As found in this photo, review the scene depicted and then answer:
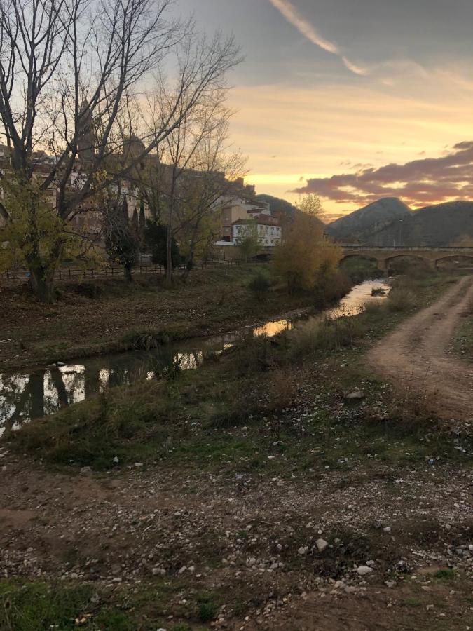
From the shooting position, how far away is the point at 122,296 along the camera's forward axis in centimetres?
3325

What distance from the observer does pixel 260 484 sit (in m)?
7.67

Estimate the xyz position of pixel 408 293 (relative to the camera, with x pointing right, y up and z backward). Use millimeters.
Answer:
(12730, 1637, -31266)

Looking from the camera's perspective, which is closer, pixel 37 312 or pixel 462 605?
pixel 462 605

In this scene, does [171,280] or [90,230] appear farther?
[171,280]

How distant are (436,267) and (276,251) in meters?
39.3

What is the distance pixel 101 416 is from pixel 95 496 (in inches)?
132

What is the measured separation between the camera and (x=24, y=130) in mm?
22828

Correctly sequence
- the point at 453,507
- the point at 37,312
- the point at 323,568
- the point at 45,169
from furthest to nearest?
the point at 45,169 → the point at 37,312 → the point at 453,507 → the point at 323,568

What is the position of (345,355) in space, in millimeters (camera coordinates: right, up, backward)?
(4014, -1480, -15484)

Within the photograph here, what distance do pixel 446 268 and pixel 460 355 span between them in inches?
2312

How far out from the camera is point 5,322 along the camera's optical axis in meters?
22.4

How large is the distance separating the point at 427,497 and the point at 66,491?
251 inches

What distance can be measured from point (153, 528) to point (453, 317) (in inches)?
850

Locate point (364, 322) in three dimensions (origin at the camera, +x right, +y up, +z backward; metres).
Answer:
(6.93, -0.36, -22.92)

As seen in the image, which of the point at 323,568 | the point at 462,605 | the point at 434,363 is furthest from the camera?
the point at 434,363

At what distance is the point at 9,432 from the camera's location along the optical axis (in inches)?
430

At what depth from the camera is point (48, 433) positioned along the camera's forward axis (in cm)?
1032

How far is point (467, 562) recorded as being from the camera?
514cm

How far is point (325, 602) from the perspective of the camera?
4660 millimetres

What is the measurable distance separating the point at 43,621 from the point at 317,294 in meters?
38.0

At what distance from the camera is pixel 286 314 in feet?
110

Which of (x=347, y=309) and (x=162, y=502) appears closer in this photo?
(x=162, y=502)
